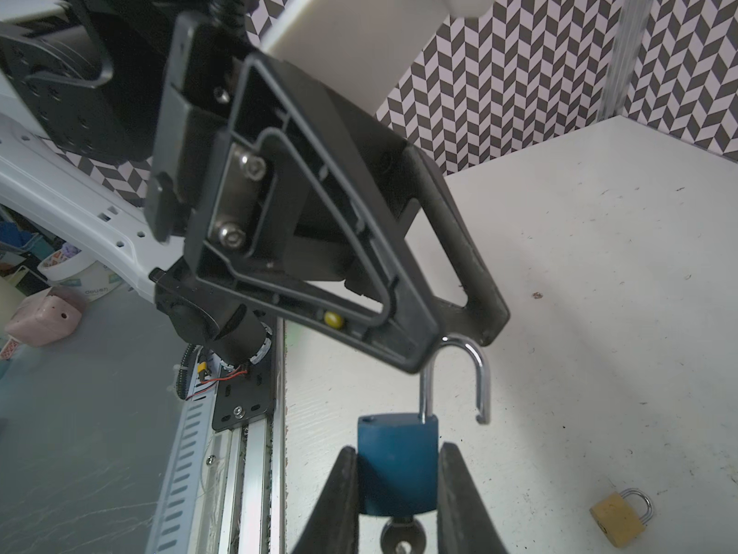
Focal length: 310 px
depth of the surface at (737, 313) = 0.288 meters
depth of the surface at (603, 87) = 0.620 meters
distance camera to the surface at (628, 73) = 0.589 meters
